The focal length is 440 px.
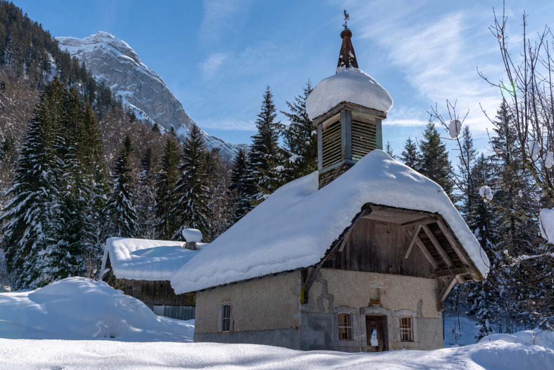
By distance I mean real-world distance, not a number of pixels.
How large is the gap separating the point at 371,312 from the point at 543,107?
7257 mm

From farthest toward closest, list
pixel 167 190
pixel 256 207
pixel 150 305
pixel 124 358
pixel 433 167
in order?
1. pixel 167 190
2. pixel 433 167
3. pixel 150 305
4. pixel 256 207
5. pixel 124 358

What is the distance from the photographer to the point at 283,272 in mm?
10750

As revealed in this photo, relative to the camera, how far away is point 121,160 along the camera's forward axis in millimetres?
40250

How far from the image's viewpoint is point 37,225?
105 ft

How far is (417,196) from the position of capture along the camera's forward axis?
1017cm

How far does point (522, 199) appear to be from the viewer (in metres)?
5.96

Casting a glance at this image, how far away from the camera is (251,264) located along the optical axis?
10883 millimetres

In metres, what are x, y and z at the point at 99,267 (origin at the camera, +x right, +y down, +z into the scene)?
(-14.89, 6.91, 36.50)

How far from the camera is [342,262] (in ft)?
35.9

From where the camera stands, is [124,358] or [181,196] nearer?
[124,358]

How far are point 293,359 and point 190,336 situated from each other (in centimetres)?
1545

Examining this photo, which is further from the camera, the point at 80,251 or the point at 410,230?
the point at 80,251

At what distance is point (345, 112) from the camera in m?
13.9

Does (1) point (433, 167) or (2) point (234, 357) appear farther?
(1) point (433, 167)

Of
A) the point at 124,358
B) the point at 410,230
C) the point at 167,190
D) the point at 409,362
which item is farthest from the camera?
the point at 167,190

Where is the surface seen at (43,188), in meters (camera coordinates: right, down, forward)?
(-17.56, 0.26, 32.69)

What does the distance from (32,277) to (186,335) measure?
17693 millimetres

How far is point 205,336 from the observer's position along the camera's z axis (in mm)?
14195

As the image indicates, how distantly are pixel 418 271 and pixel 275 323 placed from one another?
4.41m

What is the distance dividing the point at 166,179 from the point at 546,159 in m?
41.6

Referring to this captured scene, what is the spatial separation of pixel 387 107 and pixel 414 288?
5.95 meters

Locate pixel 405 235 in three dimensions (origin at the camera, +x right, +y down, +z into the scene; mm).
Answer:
(3620, 1425, 12273)
